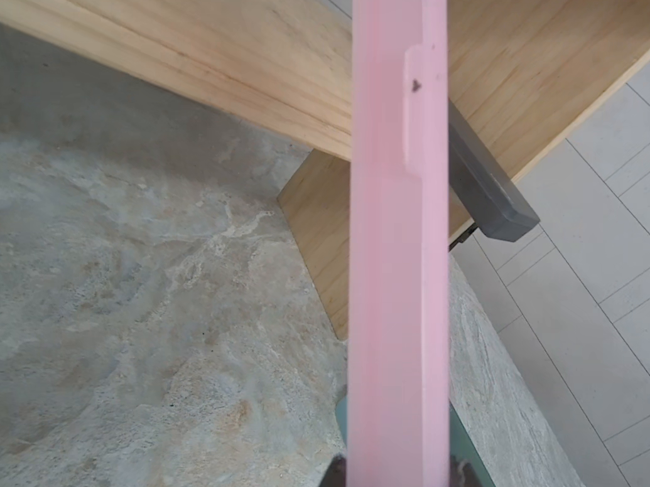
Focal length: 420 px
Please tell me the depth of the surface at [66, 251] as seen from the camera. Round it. 0.34 metres
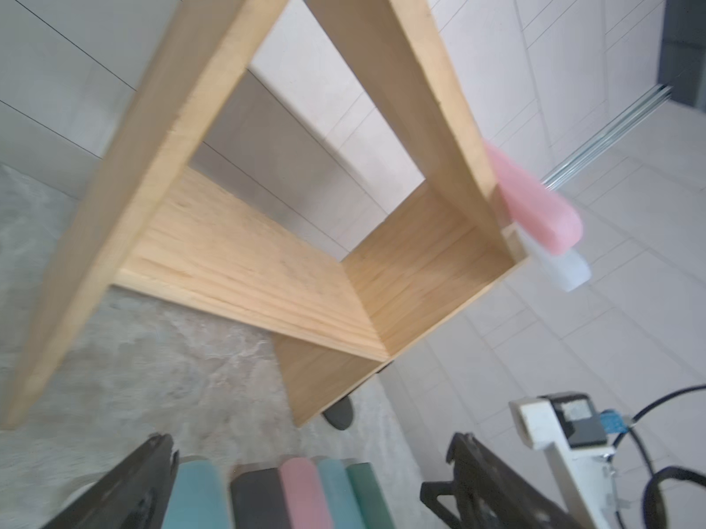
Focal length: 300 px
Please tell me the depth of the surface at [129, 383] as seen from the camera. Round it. 0.32 metres
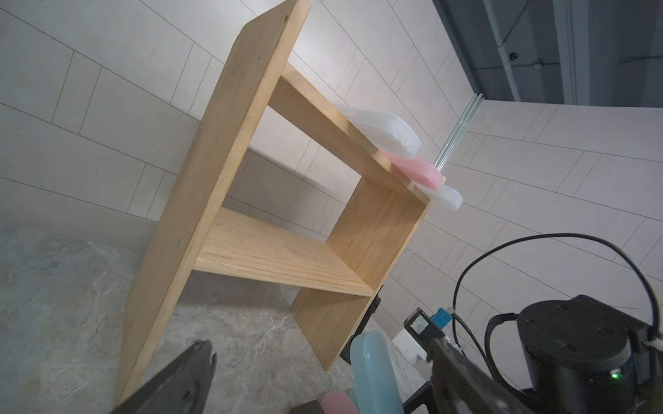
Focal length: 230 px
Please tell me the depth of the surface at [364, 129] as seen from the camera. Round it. 0.29 metres
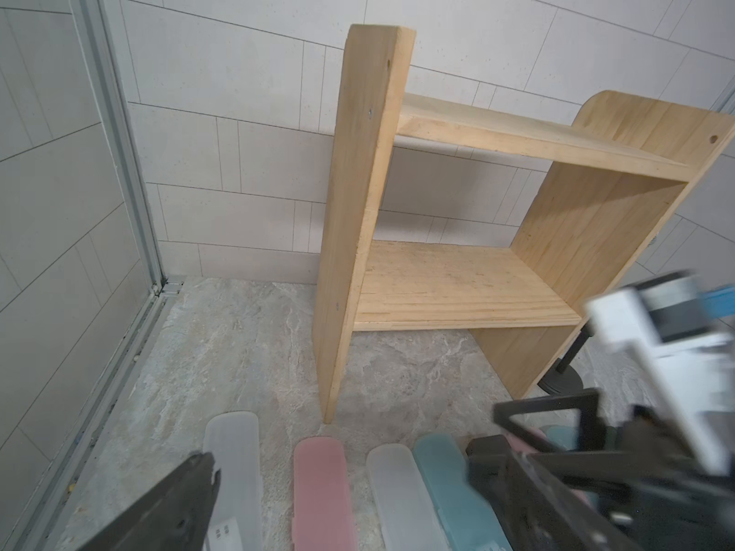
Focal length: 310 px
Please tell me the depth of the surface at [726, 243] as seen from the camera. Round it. 0.69 metres
